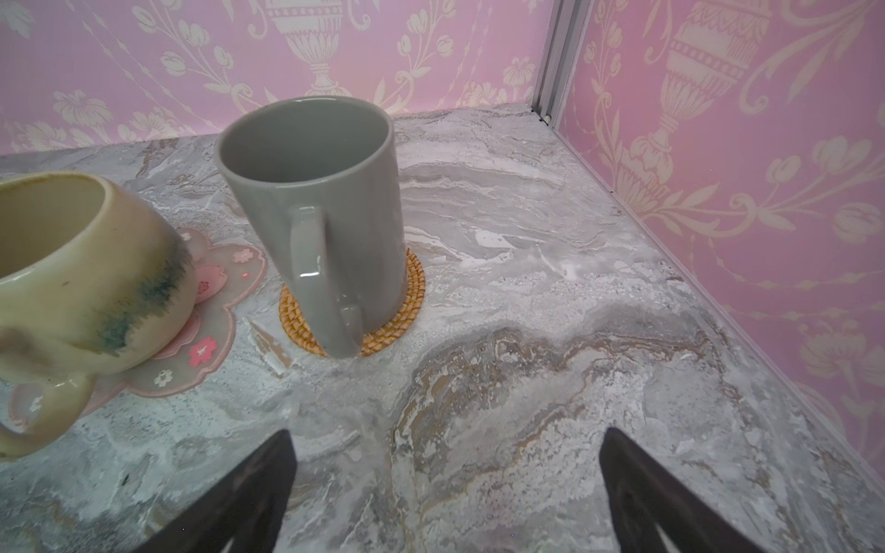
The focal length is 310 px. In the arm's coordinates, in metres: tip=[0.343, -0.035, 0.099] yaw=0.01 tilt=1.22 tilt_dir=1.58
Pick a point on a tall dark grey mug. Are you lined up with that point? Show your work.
Tall dark grey mug: pixel (305, 156)
Spot straight below the gripper: (441, 500)
Offset right in the picture: about -0.082 m
Offset up in the picture: about 0.145 m
Picture right, in the arm's axes = (cos(yaw), sin(yaw)) = (cos(0.01), sin(0.01)) = (1.000, 0.010)
Picture up, in the arm's axes = (-sin(yaw), cos(yaw)) = (-0.010, 1.000)
Move = offset right * picture right + offset up * picture up = -0.082 * (1.000, 0.010) + 0.145 * (-0.010, 1.000) = (-0.083, 0.144) m
Goal = tip + move = (0.343, -0.035) + (-0.083, 0.144) = (0.260, 0.109) m
Length of the move = sqrt((-0.083)^2 + 0.144^2) = 0.166 m
Lined up (within 0.02 m)? 0.166 >= 0.02, so no
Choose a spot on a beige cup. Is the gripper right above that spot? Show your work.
Beige cup: pixel (97, 266)
Spot straight below the gripper: (441, 500)
Offset right in the picture: about -0.165 m
Offset up in the picture: about 0.076 m
Picture right, in the arm's axes = (cos(yaw), sin(yaw)) = (cos(0.01), sin(0.01)) = (1.000, 0.010)
Picture up, in the arm's axes = (-sin(yaw), cos(yaw)) = (-0.010, 1.000)
Move = offset right * picture right + offset up * picture up = -0.165 * (1.000, 0.010) + 0.076 * (-0.010, 1.000) = (-0.166, 0.074) m
Goal = tip + move = (0.343, -0.035) + (-0.166, 0.074) = (0.177, 0.039) m
Length of the move = sqrt((-0.166)^2 + 0.074^2) = 0.182 m
Lined up (within 0.02 m)? 0.182 >= 0.02, so no
